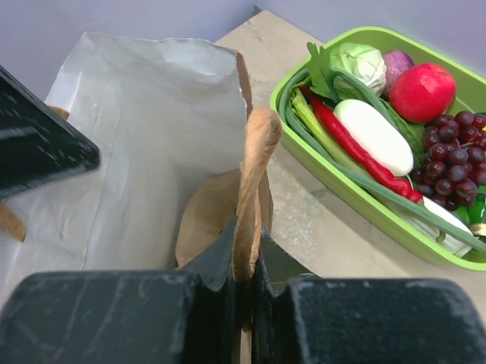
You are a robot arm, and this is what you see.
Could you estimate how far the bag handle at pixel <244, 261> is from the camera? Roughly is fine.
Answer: 0.09 m
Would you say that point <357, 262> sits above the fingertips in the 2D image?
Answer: no
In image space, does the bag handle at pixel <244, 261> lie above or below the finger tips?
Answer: below
